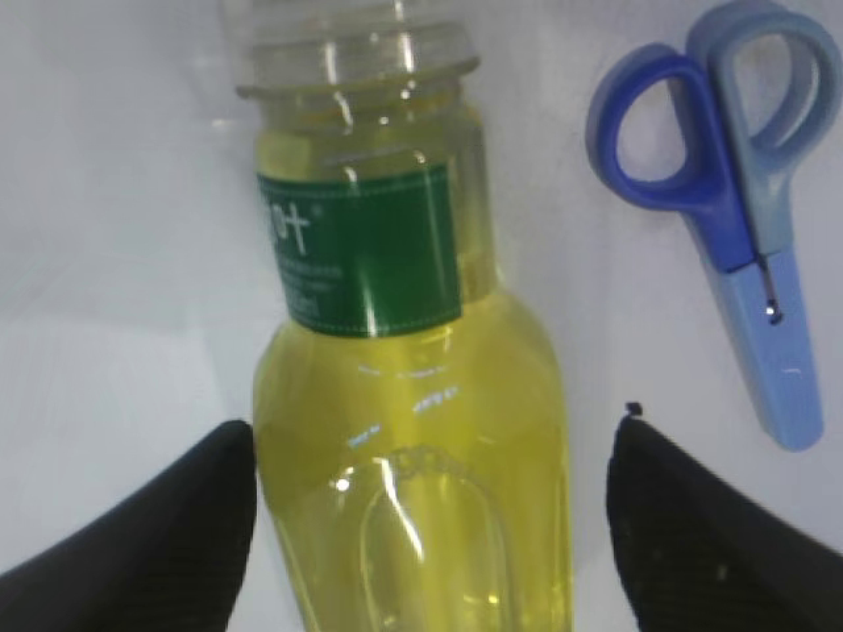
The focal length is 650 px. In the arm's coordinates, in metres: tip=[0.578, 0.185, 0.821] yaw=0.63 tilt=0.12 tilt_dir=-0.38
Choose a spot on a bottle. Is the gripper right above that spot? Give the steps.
Bottle: pixel (411, 440)
Going straight down, the gripper lands at: (437, 484)
Offset right in the image ≈ -0.005 m
Offset up in the image ≈ 0.016 m
Image right, in the arm's axes = (cos(yaw), sin(yaw)) = (cos(0.63), sin(0.63)) = (0.808, 0.589)
Image up, in the arm's axes = (-sin(yaw), cos(yaw)) = (-0.589, 0.808)
Move = offset right × image right + offset up × image up = -0.005 × (0.808, 0.589) + 0.016 × (-0.589, 0.808) = (-0.013, 0.010) m
Goal = tip + move = (0.578, 0.185) + (-0.013, 0.010) = (0.565, 0.195) m
Distance to move = √((-0.013)² + 0.010²) = 0.016 m
Lined up (within 0.02 m)? 0.016 < 0.02, so yes
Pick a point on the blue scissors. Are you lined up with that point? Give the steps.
Blue scissors: pixel (730, 190)
Going straight down, the gripper lands at: (437, 484)
Offset right in the image ≈ 0.069 m
Offset up in the image ≈ 0.041 m
Image right, in the arm's axes = (cos(yaw), sin(yaw)) = (cos(0.63), sin(0.63)) = (0.808, 0.589)
Image up, in the arm's axes = (-sin(yaw), cos(yaw)) = (-0.589, 0.808)
Move = offset right × image right + offset up × image up = 0.069 × (0.808, 0.589) + 0.041 × (-0.589, 0.808) = (0.032, 0.074) m
Goal = tip + move = (0.578, 0.185) + (0.032, 0.074) = (0.610, 0.259) m
Distance to move = √(0.032² + 0.074²) = 0.081 m
Lined up (within 0.02 m)? 0.081 ≥ 0.02, so no
